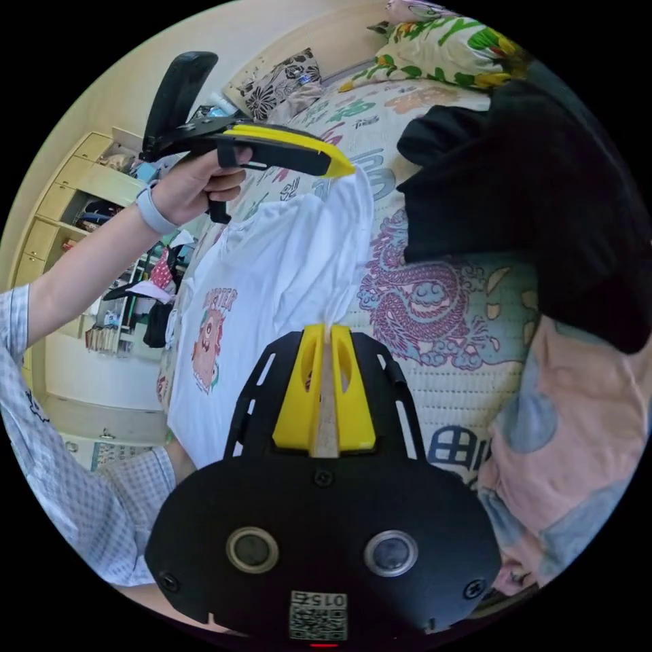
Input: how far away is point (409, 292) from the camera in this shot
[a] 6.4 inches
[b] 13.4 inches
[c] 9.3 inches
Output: a
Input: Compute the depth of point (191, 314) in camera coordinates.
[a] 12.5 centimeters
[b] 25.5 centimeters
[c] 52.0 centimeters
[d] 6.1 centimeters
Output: c
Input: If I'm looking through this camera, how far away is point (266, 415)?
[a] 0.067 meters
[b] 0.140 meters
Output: a
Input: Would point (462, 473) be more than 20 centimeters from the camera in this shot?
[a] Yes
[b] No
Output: b
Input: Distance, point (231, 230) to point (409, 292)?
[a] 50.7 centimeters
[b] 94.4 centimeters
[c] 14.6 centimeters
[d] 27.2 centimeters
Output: a
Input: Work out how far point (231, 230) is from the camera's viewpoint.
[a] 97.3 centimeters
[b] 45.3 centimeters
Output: b
